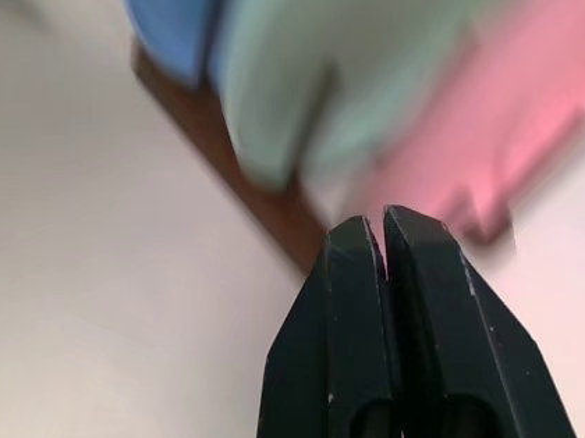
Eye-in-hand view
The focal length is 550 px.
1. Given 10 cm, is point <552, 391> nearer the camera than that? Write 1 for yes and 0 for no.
1
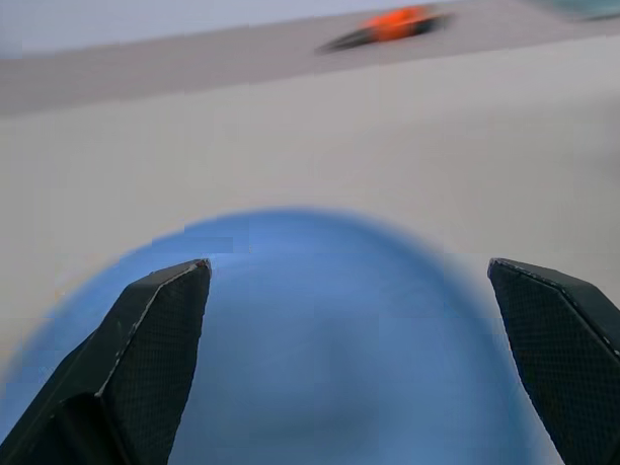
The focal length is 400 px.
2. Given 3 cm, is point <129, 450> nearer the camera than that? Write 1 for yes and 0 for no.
0
